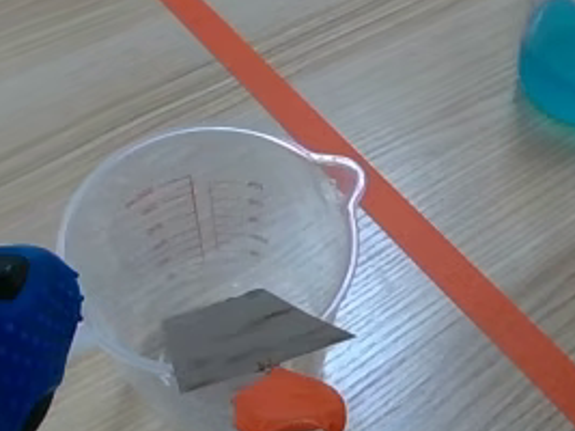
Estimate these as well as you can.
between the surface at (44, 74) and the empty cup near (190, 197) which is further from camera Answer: The surface at (44, 74).
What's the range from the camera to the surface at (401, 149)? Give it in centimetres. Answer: Around 41.0 cm.
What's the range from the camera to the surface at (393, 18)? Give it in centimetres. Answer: Roughly 47.4 cm from the viewpoint.
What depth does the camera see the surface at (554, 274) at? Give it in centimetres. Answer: That's 36.1 cm.
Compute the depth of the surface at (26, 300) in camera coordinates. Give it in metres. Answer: I'd say 0.102 m.
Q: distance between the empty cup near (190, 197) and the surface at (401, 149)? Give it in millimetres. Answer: About 137 mm, straight-line.
